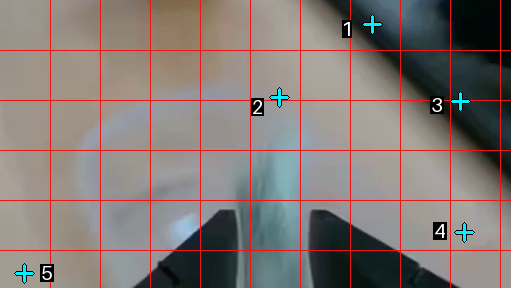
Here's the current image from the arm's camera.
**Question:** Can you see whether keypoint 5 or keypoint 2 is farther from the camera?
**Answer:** keypoint 2

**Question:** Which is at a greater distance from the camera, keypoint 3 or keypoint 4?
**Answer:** keypoint 3

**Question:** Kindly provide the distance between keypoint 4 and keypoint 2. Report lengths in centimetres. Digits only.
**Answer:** 13.0

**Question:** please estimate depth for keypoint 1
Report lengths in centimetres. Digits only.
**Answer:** 35.1

